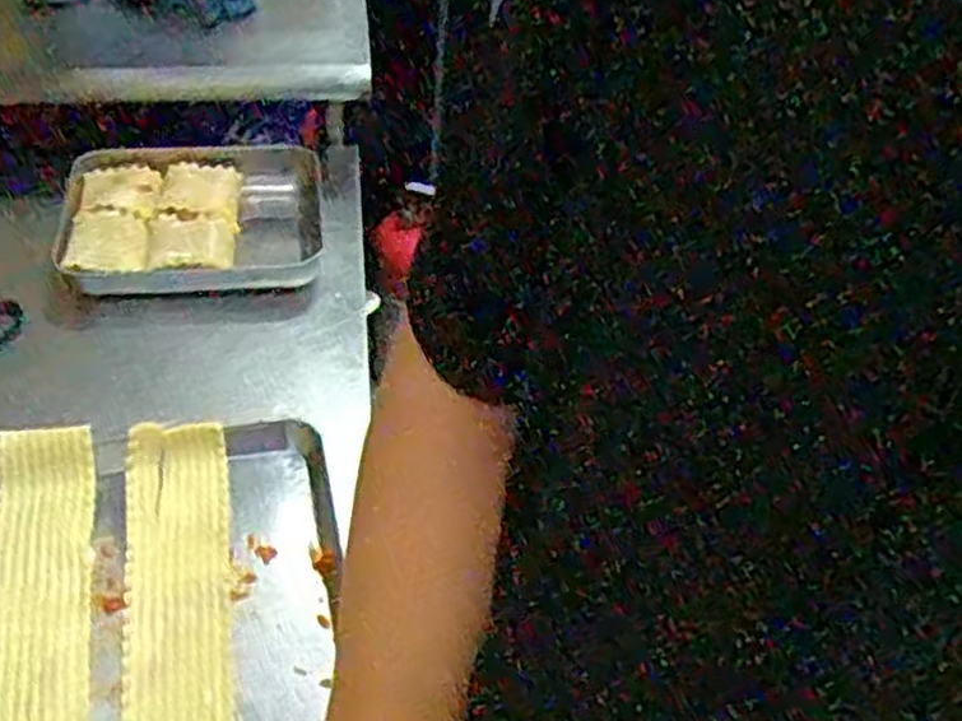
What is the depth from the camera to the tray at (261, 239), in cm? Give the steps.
Edges: (57, 228), (321, 221)
Actual span parallel to the image plane ≈ 26.4 cm
Span in the image = sqrt((321 - 57)^2 + (228 - 221)^2) = 264 px
Focal length ≈ 940 px
Distance = focal length * actual span / span in the image = 940 * 26.4 / 264 = 94.0 cm
